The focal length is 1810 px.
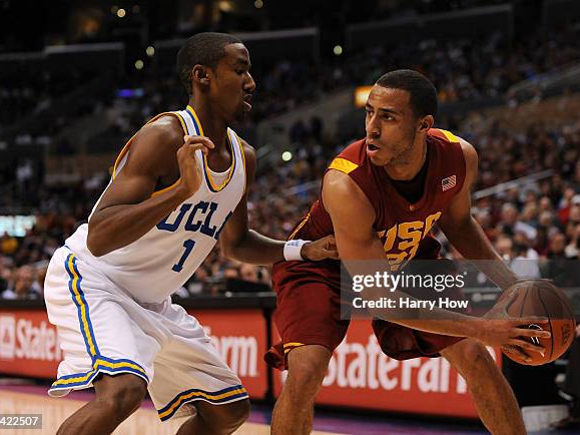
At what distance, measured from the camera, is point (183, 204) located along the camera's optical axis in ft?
23.9

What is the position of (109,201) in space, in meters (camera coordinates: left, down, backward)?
(0.67, -0.06, -6.73)

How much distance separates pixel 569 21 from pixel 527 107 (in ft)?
36.0

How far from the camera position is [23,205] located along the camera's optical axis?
49.7 m

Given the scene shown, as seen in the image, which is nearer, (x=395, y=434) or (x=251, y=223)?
(x=395, y=434)

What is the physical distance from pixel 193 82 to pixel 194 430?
1495mm

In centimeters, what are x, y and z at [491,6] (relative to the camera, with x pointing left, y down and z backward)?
(-587, -615, -5283)

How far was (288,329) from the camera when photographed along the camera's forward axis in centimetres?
778

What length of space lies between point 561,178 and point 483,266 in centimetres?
1679

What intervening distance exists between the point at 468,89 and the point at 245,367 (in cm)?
2846

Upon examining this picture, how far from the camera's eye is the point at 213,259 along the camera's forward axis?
77.5 ft

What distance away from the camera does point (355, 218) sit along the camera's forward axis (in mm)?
7325

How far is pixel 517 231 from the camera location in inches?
757

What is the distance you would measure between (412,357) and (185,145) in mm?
1914

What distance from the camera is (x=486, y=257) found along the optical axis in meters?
8.10

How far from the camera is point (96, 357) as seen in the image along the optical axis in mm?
6682

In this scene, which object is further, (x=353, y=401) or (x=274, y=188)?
(x=274, y=188)

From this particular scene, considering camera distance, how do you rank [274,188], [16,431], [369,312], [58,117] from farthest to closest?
[58,117], [274,188], [16,431], [369,312]

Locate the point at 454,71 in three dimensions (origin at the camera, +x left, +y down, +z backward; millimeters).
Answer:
(-4211, -3736, -46448)

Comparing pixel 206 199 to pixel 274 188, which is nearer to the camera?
pixel 206 199

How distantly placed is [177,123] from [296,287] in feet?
3.89

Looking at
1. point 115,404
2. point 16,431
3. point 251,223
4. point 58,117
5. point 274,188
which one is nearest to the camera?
point 115,404

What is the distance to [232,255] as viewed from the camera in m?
8.48
